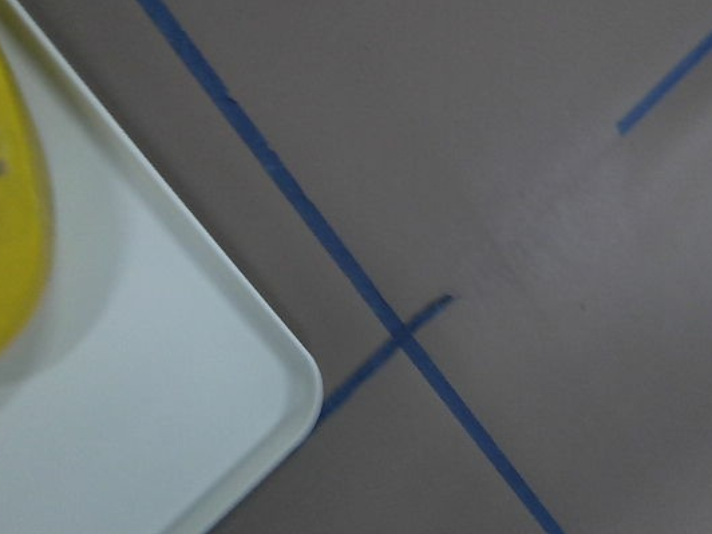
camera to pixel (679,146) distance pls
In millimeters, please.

About 434 mm.

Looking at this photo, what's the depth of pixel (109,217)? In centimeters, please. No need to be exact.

Pixel (109,217) sits about 29 cm away.

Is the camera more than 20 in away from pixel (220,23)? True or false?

false

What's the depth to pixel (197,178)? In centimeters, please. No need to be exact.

The camera is 31 cm from pixel (197,178).

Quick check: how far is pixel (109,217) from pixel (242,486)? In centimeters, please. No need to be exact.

approx 15 cm

